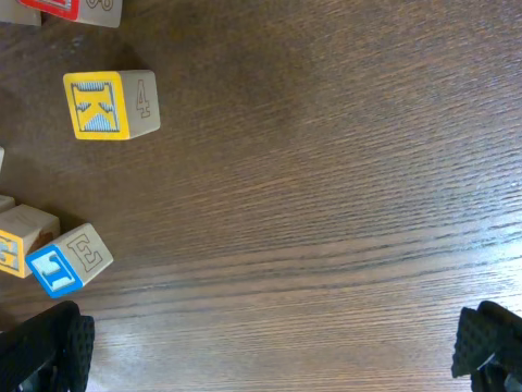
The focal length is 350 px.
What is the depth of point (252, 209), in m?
0.19
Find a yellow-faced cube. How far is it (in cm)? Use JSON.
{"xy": [112, 97], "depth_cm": 15.5}
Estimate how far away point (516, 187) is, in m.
0.16
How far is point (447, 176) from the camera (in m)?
0.16
